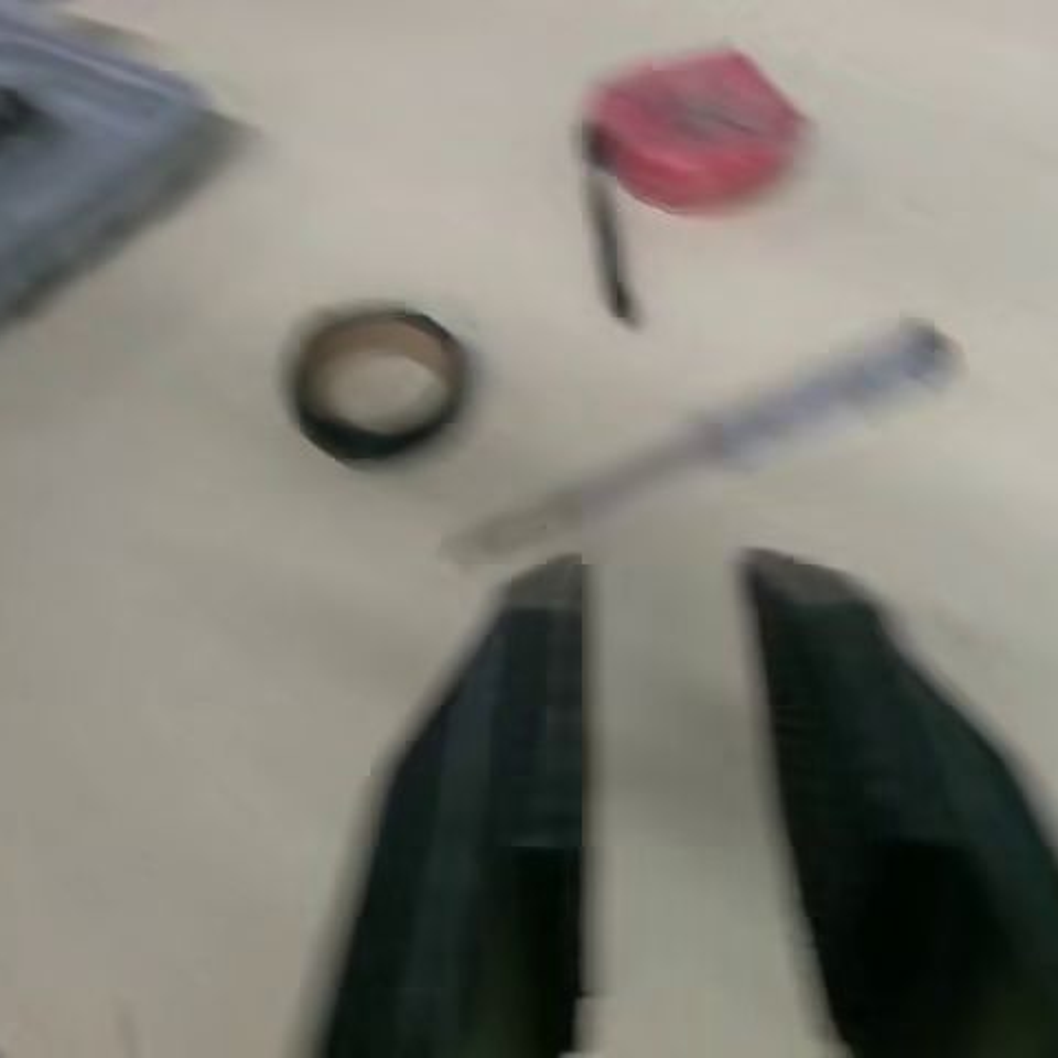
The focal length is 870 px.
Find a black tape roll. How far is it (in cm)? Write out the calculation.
Pixel: (397, 331)
Edge pixels: (289, 384), (466, 384)
Size in the image = 466 - 289 = 177 px
Physical size ≈ 4.4 cm
Distance from the camera = focal length * physical size / size in the image = 870 * 4.4 / 177 = 21.6 cm
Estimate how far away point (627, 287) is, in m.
0.245
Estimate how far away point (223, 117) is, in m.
0.289
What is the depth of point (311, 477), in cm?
20.8
